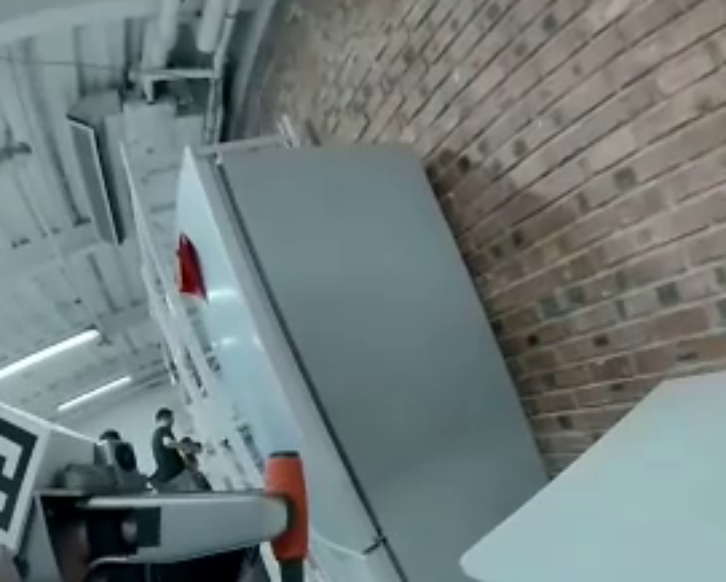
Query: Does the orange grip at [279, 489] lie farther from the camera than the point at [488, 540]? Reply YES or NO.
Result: NO
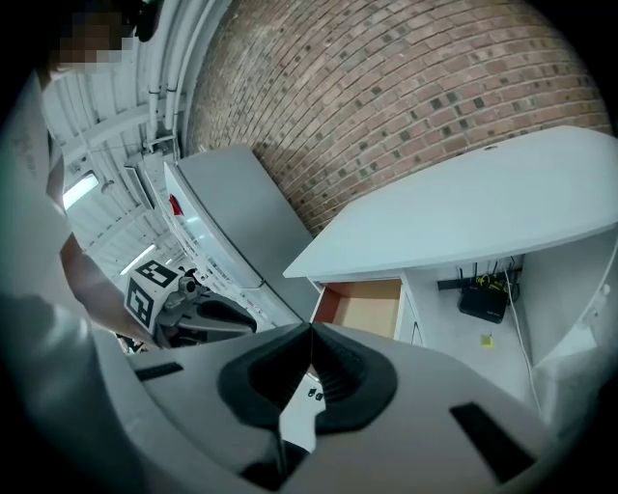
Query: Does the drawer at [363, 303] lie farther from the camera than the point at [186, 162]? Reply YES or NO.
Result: NO
